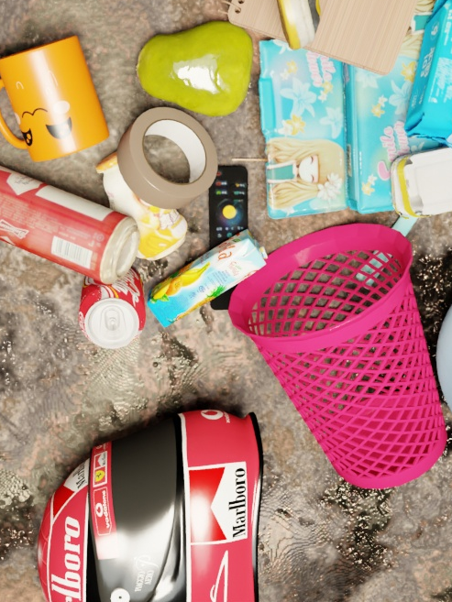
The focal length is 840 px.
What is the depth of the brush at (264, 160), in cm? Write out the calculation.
Edge pixels: (230, 158), (342, 169)
Physical size across the line of sight ≈ 11.4 cm
Size in pixels = sqrt((342 - 230)^2 + (169 - 158)^2) = 113 px
Distance = focal length * physical size / size in pixels = 840 * 11.4 / 113 = 84.7 cm
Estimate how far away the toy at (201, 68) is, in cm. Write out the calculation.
Edge pixels: (136, 66), (252, 66)
Physical size across the line of sight ≈ 10.9 cm
Size in pixels = 252 - 136 = 116 px
Distance = focal length * physical size / size in pixels = 840 * 10.9 / 116 = 78.9 cm
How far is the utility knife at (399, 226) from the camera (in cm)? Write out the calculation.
Edge pixels: (408, 216), (361, 279)
Physical size across the line of sight ≈ 8.3 cm
Size in pixels = sqrt((408 - 361)^2 + (279 - 216)^2) = 79 px
Distance = focal length * physical size / size in pixels = 840 * 8.3 / 79 = 88.3 cm
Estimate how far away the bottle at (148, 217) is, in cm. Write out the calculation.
Edge pixels: (113, 152), (169, 254)
Physical size across the line of sight ≈ 11.5 cm
Size in pixels = sqrt((169 - 113)^2 + (254 - 152)^2) = 116 px
Distance = focal length * physical size / size in pixels = 840 * 11.5 / 116 = 83.3 cm
